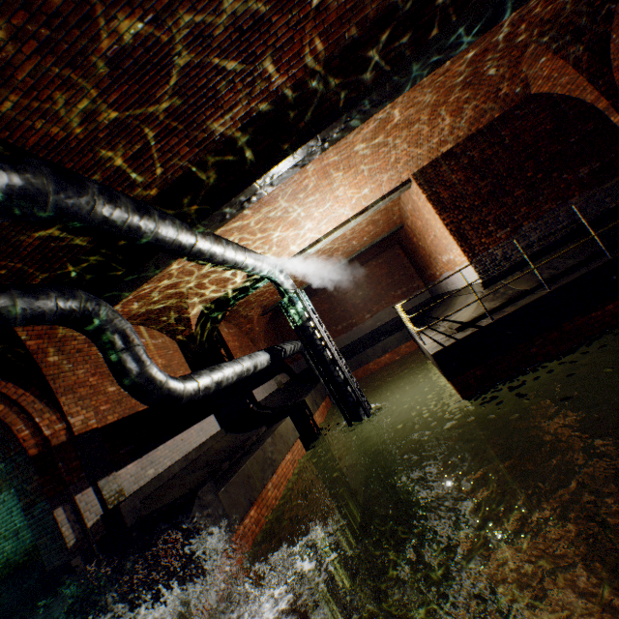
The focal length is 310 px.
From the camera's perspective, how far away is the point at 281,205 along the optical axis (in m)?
7.43

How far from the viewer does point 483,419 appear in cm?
677

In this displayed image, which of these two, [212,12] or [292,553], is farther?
[292,553]

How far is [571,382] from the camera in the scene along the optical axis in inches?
251

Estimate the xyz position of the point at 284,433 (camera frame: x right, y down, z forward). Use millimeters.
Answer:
(-717, 3614, 9000)

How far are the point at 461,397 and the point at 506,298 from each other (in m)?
2.77

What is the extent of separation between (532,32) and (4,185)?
943 centimetres

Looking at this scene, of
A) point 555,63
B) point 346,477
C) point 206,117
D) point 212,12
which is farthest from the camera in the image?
point 346,477

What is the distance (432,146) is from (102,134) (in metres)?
8.04

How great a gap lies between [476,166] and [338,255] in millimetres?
6622

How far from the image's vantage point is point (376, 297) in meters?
19.3

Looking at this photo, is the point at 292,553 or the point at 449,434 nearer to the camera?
the point at 292,553

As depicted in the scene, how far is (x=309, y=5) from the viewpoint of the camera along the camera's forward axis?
137 inches

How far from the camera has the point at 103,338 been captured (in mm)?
5168

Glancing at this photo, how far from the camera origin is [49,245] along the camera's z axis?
15.2 feet

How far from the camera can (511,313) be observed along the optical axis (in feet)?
21.6

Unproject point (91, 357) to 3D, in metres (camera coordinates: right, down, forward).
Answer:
(-4.88, 1.07, 6.93)

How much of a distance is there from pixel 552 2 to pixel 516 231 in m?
4.71

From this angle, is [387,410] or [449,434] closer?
[449,434]

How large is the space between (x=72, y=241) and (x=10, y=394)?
3.29 meters

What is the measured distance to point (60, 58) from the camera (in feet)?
9.14

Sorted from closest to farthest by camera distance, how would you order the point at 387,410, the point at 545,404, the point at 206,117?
the point at 206,117 < the point at 545,404 < the point at 387,410

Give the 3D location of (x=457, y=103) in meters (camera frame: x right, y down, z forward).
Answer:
(3.58, -4.96, 7.47)
